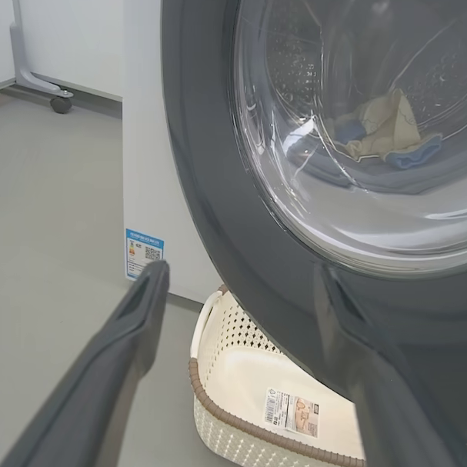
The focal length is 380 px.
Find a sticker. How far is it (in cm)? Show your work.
Pixel: (289, 409)
Edges: (265, 404), (318, 421)
Apparent size = sqrt((318 - 265)^2 + (421 - 404)^2) = 56 px
Physical size ≈ 7.8 cm
Distance from the camera = focal length * physical size / apparent size = 380 * 7.8 / 56 = 52.9 cm
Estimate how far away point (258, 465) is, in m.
0.412
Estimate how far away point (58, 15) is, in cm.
103.4
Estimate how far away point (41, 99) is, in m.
1.176
